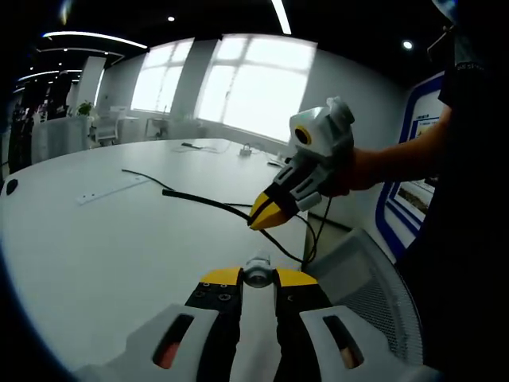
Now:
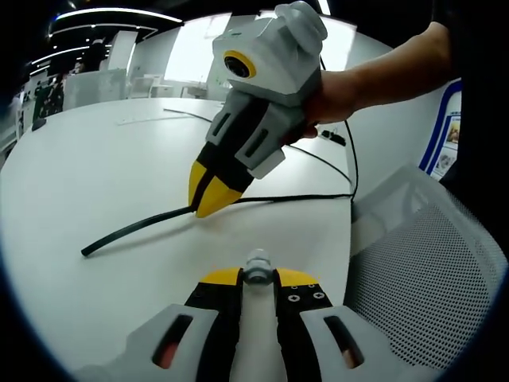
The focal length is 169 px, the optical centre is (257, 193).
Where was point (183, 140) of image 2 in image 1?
[139, 228]
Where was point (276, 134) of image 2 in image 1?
moved
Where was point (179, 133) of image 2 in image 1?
[135, 216]
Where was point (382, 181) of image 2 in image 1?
[334, 248]
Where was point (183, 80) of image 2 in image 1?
[148, 111]
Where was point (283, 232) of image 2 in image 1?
hidden
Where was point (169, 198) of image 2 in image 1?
[140, 311]
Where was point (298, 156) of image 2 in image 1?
hidden
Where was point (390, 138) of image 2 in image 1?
hidden
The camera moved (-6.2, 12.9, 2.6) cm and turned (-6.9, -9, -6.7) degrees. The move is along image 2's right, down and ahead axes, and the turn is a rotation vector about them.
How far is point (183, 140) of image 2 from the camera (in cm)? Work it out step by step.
Same point in image 1: (139, 228)
Lens distortion: too large to triangulate
Depth by eye ≈ 33.6 cm
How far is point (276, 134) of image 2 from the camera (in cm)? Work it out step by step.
Same point in image 1: it moved, so can't triangulate
Depth by eye ≈ 12.9 cm
